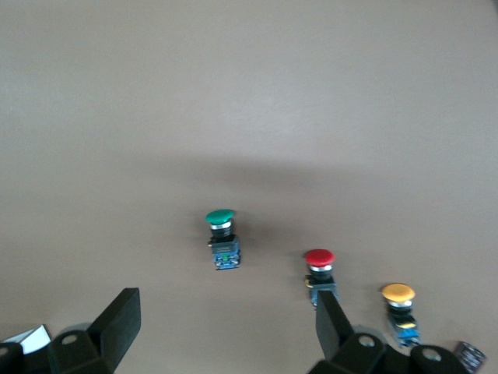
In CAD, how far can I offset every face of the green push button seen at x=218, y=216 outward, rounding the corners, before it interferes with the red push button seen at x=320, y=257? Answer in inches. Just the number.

4.6

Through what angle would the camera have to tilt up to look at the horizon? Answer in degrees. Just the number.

80

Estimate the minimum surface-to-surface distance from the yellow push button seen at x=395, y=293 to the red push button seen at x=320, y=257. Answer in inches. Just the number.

3.4

